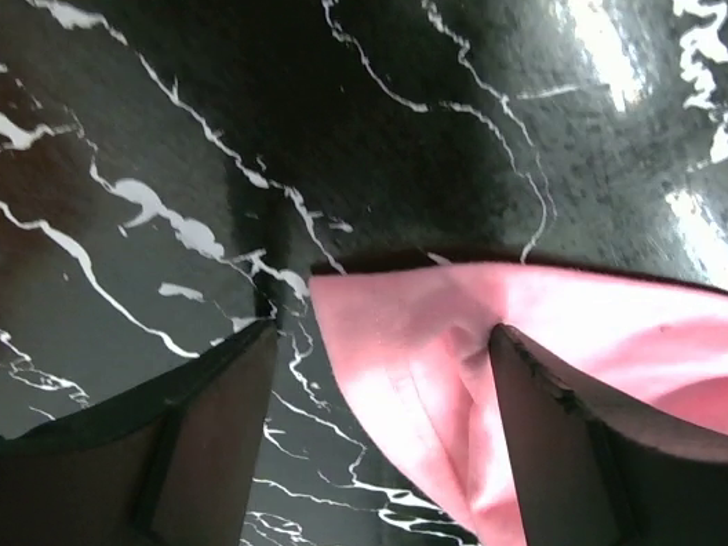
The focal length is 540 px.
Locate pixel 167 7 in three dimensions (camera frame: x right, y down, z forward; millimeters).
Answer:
(-35, -48, 97)

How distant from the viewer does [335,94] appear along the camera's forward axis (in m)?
0.107

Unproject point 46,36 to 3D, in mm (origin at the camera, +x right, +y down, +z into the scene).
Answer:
(-59, -44, 101)

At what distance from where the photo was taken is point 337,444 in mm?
190

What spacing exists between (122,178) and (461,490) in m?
0.151

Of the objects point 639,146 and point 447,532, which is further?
point 447,532

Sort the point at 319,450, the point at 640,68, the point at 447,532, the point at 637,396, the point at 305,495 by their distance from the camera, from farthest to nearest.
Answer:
the point at 447,532 > the point at 305,495 > the point at 319,450 > the point at 637,396 > the point at 640,68

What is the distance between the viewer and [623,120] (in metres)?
0.109

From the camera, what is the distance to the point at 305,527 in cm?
23.3

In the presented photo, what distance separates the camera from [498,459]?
6.40 inches

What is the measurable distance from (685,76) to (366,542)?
223 millimetres

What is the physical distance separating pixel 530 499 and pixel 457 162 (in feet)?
0.239

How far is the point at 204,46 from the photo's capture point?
0.332 ft

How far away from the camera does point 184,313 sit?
0.148 meters

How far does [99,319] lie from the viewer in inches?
5.89

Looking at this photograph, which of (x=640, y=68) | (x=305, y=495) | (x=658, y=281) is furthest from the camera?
(x=305, y=495)

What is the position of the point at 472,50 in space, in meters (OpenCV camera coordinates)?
(0.021, -0.042, 0.101)

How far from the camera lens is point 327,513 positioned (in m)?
0.224

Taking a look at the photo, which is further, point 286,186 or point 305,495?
point 305,495

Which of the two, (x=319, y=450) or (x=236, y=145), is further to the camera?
(x=319, y=450)

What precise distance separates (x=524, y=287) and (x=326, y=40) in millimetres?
77

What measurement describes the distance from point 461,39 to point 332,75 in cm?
2.5

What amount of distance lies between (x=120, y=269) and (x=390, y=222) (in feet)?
0.227
